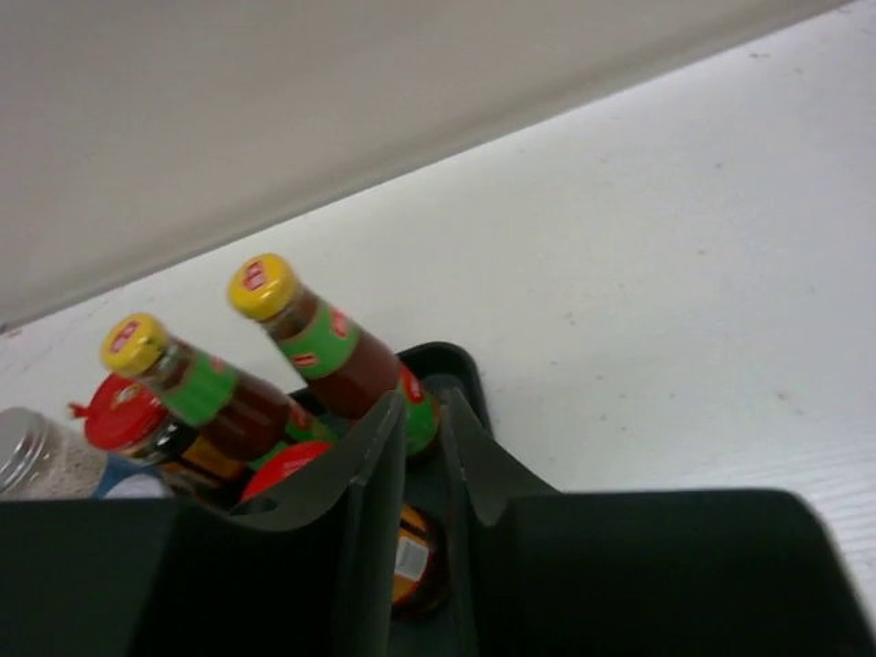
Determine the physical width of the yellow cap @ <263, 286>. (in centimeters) 3.2
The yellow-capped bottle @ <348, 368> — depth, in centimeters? 29.3
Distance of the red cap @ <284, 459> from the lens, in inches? 9.6
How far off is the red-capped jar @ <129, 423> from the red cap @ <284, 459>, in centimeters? 13.5
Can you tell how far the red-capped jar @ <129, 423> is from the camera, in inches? 12.5
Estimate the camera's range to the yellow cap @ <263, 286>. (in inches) 9.8
